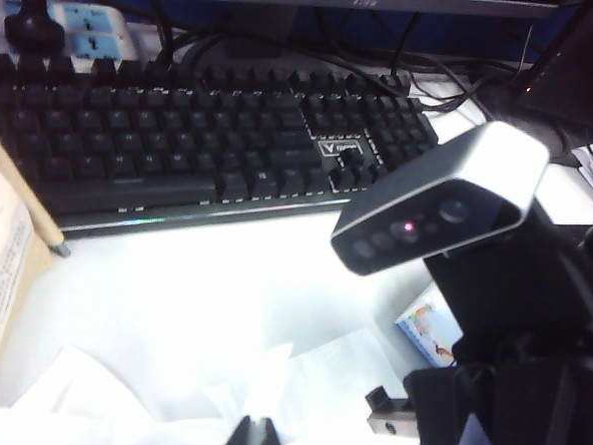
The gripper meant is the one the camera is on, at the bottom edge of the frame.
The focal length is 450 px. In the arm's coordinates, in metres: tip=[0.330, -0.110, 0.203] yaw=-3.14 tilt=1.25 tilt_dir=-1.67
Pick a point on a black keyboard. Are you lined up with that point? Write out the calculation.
Black keyboard: pixel (202, 141)
Where the gripper would land, going straight down: below the picture
Offset right in the picture ≈ -0.033 m
Offset up in the picture ≈ 0.243 m
Picture right, in the arm's axes = (cos(yaw), sin(yaw)) = (cos(-3.14), sin(-3.14)) = (-1.000, -0.002)
Picture up, in the arm's axes = (-sin(yaw), cos(yaw)) = (0.002, -1.000)
Move = offset right × picture right + offset up × picture up = -0.033 × (-1.000, -0.002) + 0.243 × (0.002, -1.000) = (0.033, -0.243) m
New position = tip + move = (0.330, -0.110) + (0.033, -0.243) = (0.363, -0.353) m
Length of the move = √(0.033² + (-0.243)²) = 0.245 m
Lined up (within 0.02 m)? 0.245 ≥ 0.02, so no
